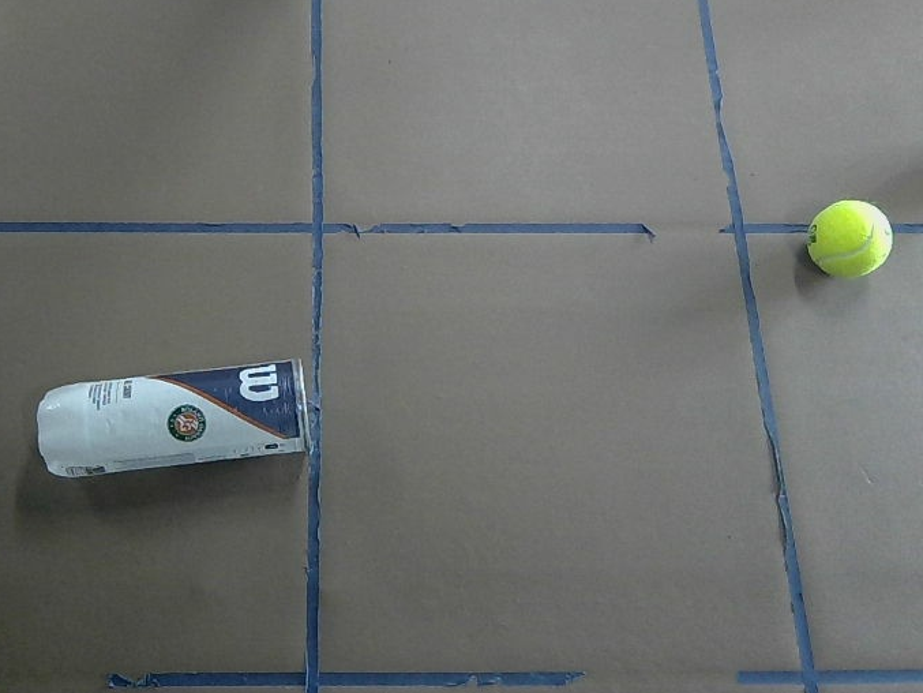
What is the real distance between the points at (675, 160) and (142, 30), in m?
0.550
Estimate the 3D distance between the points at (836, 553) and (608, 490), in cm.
19.1
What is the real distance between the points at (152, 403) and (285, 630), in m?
0.212
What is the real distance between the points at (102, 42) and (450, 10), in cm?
35.9
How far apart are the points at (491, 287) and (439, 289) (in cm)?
4.8
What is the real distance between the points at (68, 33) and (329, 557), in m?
0.593
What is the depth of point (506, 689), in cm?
75.7
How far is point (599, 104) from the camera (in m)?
0.945
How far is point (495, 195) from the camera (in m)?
0.909
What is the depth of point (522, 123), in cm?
93.9
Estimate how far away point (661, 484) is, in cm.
81.6
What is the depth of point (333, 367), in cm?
85.1
